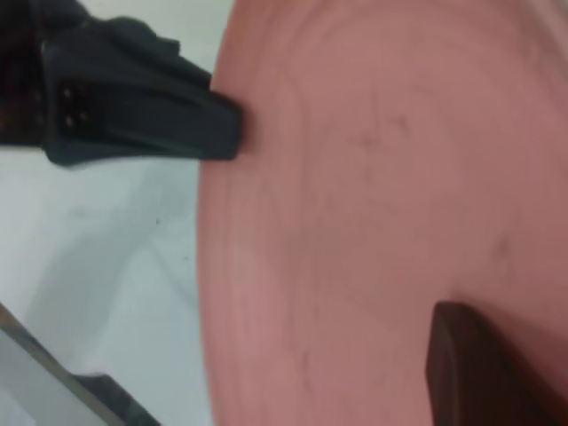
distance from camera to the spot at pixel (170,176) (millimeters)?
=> approximately 484 mm
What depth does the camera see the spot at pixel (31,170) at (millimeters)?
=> approximately 632 mm
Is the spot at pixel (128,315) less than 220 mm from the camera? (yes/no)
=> no
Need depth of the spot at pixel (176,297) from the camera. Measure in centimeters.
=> approximately 43.6 cm
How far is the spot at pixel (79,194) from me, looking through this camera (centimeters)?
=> approximately 56.0 cm
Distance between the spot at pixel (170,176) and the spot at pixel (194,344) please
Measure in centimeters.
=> approximately 15.7 cm
